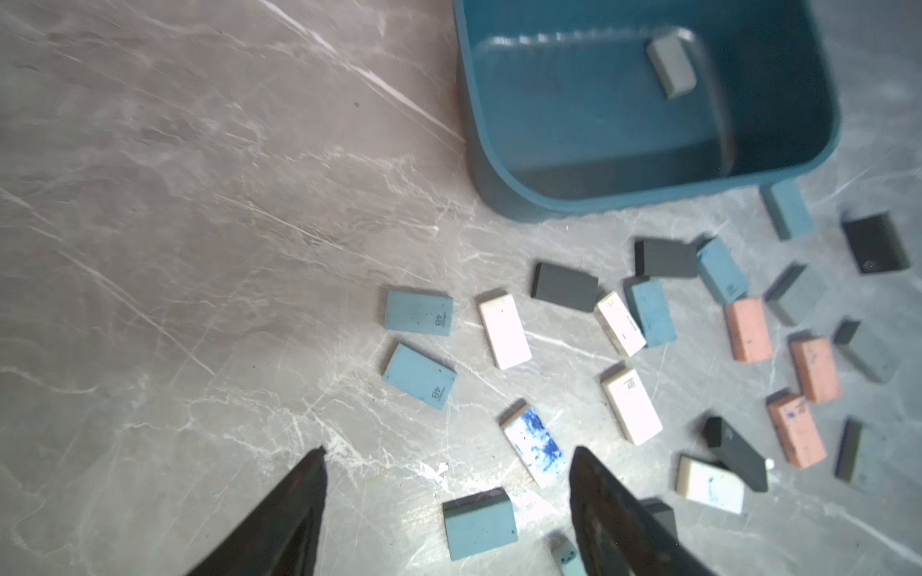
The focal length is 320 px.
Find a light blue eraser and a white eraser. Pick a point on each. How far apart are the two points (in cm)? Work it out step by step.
Light blue eraser: at (725, 279), depth ≈ 24.7 cm
White eraser: at (497, 310), depth ≈ 22.1 cm
Difference across the image ≈ 18.0 cm
Depth difference = 24.7 - 22.1 = 2.6 cm
Straight-line distance = √(difference across the image² + depth difference²) = √(18.0² + 2.6²) = 18.2 cm
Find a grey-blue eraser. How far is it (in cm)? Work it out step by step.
Position in the image: (418, 313)
Edge pixels: (386, 309), (452, 316)
Apparent size = √((452 - 386)² + (316 - 309)²) = 66 px
Actual size ≈ 4.4 cm
Depth = focal length · actual size / apparent size = 320 · 4.4 / 66 = 21.3 cm
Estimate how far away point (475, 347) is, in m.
0.226
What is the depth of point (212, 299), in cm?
20.8
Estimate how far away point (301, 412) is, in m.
0.207
